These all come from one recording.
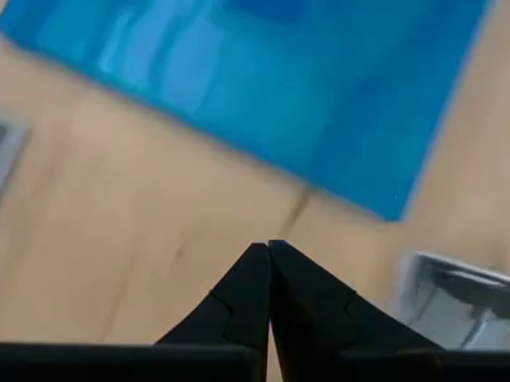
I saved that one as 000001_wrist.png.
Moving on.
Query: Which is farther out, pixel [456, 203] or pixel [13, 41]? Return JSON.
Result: {"answer": "pixel [456, 203]"}
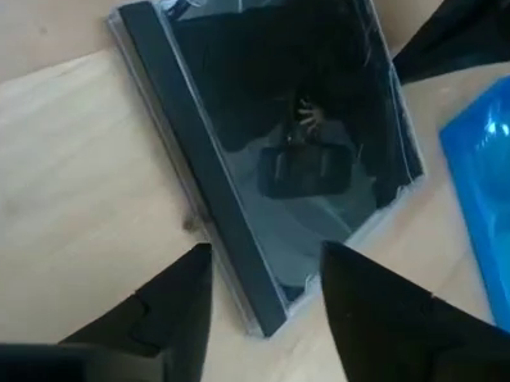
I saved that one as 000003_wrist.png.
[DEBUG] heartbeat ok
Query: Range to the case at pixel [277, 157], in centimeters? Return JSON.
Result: {"answer_cm": 16.6}
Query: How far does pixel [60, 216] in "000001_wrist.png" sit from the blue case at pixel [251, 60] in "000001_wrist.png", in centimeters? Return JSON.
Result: {"answer_cm": 10.3}
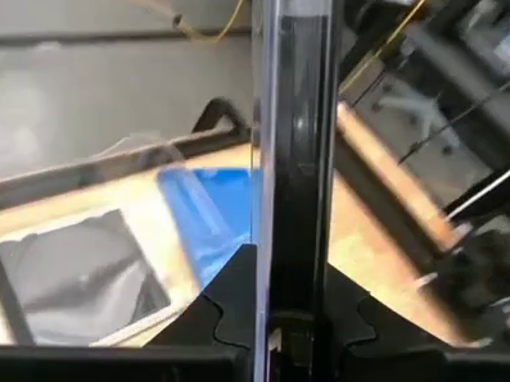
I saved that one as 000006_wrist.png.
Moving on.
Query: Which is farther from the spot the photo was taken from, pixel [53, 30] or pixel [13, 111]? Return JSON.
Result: {"answer": "pixel [53, 30]"}
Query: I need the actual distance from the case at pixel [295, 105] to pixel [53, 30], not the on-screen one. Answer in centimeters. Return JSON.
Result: {"answer_cm": 236.3}
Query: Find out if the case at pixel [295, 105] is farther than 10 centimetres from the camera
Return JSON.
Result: {"answer": false}
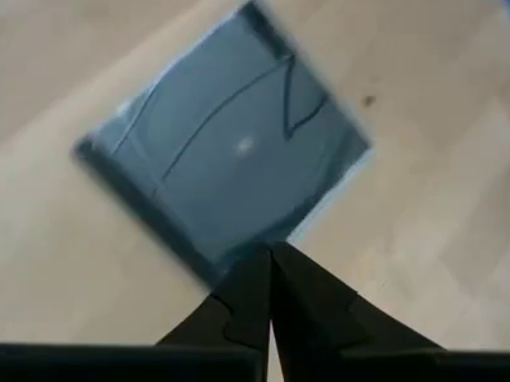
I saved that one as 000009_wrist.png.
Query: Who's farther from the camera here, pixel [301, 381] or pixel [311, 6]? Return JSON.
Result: {"answer": "pixel [311, 6]"}
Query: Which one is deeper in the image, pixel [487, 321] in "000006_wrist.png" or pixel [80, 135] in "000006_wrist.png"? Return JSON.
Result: {"answer": "pixel [80, 135] in \"000006_wrist.png\""}
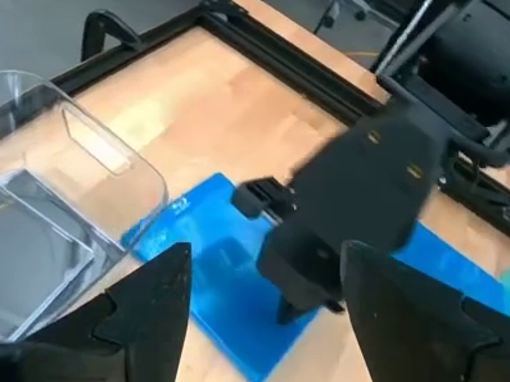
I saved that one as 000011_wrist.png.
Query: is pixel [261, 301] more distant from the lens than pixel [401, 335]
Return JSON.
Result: {"answer": true}
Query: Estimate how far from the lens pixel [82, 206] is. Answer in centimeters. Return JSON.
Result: {"answer_cm": 37.9}
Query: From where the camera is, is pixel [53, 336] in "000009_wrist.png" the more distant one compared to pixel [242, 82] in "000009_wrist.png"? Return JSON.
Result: {"answer": false}
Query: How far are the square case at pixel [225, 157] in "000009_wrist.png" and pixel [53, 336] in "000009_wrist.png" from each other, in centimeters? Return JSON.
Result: {"answer_cm": 13.4}
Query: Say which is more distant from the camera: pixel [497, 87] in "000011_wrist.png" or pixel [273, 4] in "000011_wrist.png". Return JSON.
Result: {"answer": "pixel [273, 4] in \"000011_wrist.png\""}
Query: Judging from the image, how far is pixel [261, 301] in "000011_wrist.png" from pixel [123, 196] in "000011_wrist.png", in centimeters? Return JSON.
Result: {"answer_cm": 16.8}
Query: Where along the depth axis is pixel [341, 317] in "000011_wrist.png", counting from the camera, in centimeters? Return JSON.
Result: {"answer_cm": 42.3}
